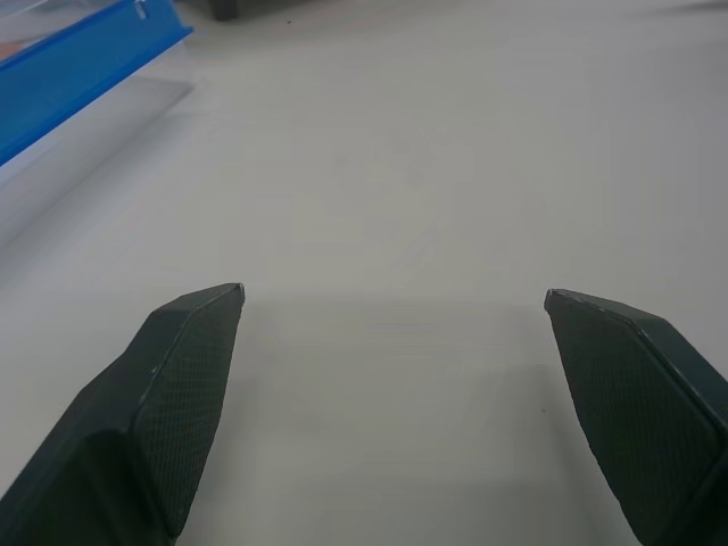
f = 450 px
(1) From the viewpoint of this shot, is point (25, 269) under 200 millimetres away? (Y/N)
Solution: Y.
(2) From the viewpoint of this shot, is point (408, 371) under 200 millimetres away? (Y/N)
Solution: Y.
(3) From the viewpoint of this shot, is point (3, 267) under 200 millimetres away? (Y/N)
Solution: Y.
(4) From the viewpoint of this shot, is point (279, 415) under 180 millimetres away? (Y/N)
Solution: Y.
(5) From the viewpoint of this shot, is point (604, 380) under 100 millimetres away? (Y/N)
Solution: Y.
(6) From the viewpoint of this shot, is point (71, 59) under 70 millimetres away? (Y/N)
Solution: N.
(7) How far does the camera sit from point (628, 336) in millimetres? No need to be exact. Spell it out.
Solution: Seventy-one millimetres.
